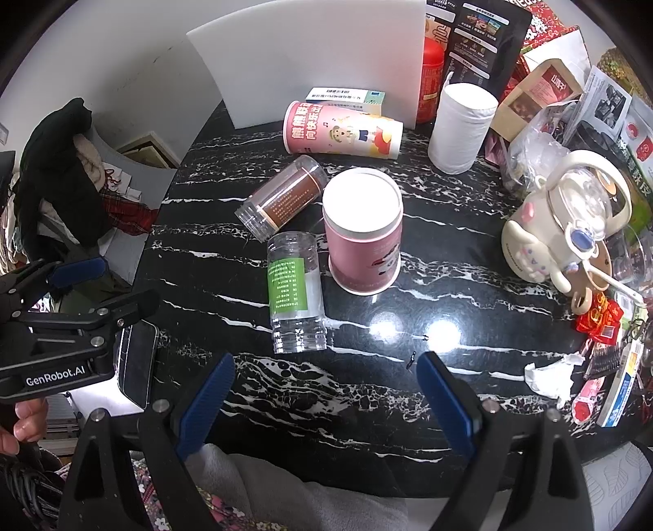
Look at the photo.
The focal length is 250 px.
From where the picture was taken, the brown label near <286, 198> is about 11 in away.
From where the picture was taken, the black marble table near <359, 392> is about 10 in away.
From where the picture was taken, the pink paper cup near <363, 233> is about 7 in away.
